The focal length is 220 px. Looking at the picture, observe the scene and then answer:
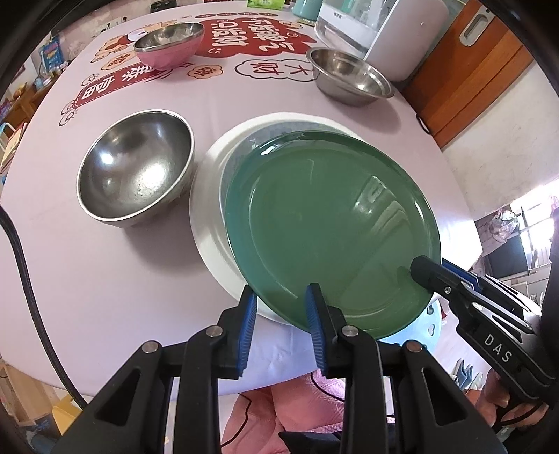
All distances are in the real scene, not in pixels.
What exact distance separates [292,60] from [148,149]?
0.321 m

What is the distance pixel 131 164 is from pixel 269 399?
47.9 cm

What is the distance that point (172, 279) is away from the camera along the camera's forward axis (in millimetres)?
164

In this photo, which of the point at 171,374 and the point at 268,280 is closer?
the point at 171,374

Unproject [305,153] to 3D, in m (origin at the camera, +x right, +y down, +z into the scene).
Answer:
(0.022, -0.068, 0.164)

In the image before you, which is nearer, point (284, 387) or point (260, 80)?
point (260, 80)

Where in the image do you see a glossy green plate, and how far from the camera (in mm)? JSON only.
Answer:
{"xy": [328, 224], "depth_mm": 154}

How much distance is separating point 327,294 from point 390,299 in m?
0.050

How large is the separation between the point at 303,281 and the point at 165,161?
0.146m

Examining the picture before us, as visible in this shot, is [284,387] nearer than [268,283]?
No

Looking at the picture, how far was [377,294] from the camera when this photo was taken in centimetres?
13.9

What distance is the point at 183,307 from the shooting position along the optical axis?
0.523 feet

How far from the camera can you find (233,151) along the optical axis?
0.622 ft

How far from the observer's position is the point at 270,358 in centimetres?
16.1

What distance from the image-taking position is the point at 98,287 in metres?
0.145

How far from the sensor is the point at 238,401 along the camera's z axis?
1.249 feet

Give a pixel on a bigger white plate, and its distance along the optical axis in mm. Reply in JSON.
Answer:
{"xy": [206, 224], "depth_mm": 165}

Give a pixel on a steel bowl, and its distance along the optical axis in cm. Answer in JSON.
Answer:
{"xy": [136, 168], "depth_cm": 15.1}

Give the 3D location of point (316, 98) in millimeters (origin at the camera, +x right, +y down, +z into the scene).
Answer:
(56, -206, 269)

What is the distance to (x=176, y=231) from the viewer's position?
176 millimetres

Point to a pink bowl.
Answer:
[169,44]
